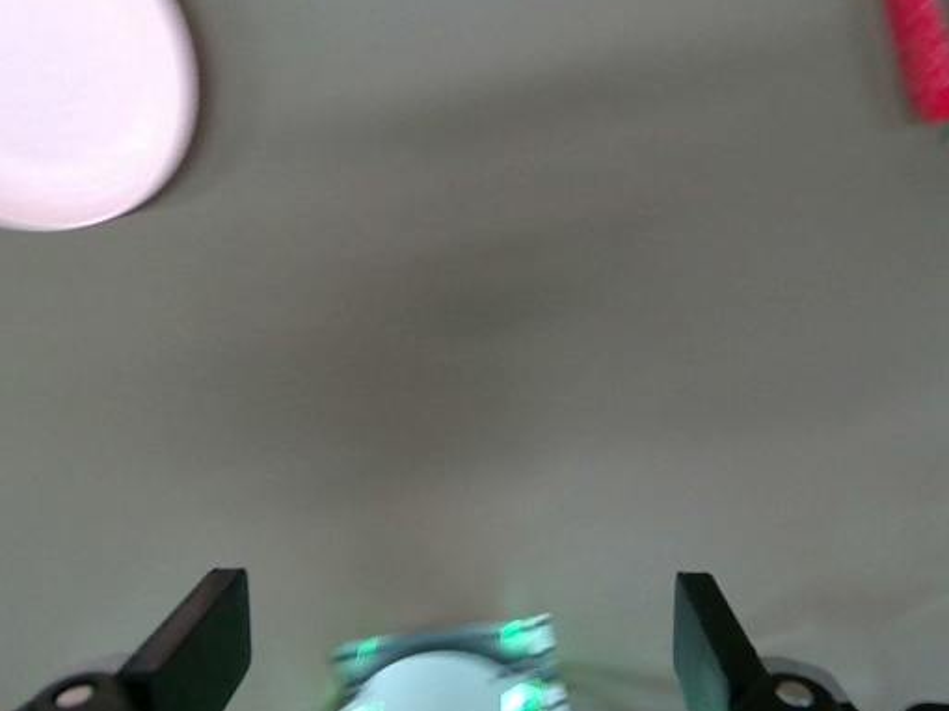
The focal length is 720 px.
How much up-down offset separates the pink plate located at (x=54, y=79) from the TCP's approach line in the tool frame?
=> up: 17.6 cm
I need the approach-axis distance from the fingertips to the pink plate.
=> 26.6 cm
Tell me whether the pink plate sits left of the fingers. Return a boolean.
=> true
